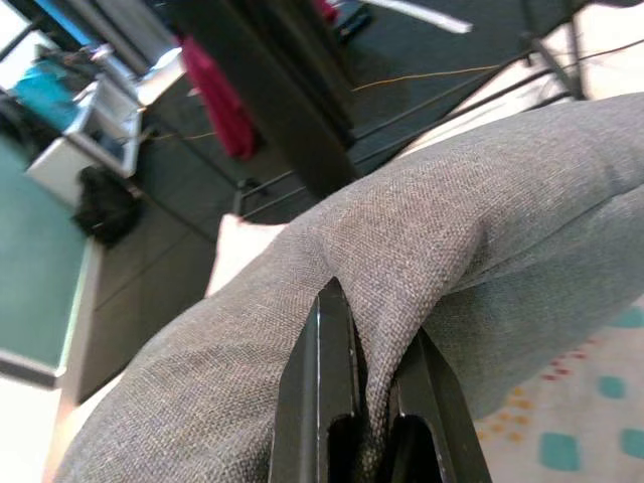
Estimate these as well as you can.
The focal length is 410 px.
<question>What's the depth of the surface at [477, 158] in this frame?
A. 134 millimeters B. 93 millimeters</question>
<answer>B</answer>
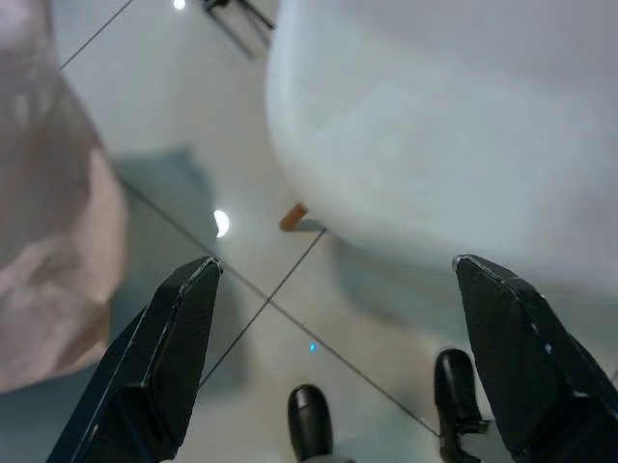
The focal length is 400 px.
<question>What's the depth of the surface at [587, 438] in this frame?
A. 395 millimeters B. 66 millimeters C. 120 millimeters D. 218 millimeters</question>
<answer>B</answer>
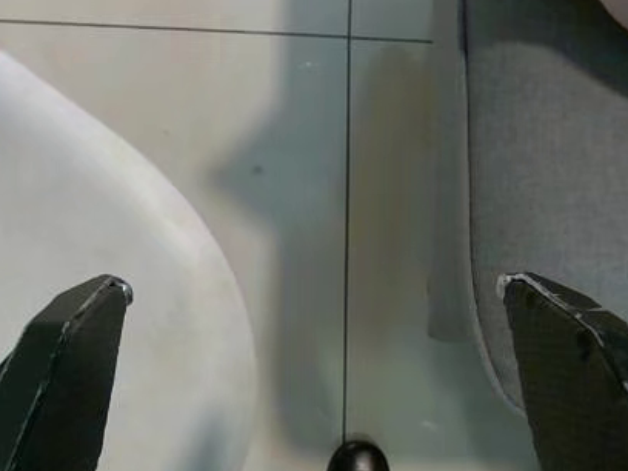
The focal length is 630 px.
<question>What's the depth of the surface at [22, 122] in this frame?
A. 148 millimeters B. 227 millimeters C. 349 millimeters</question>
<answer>B</answer>
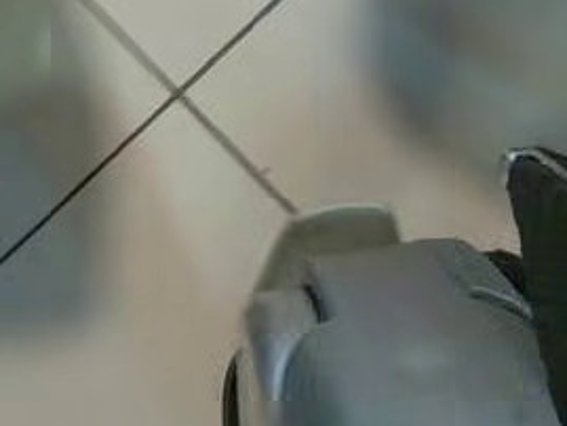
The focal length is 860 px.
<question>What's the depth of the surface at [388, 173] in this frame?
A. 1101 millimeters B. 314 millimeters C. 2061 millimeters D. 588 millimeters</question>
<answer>D</answer>
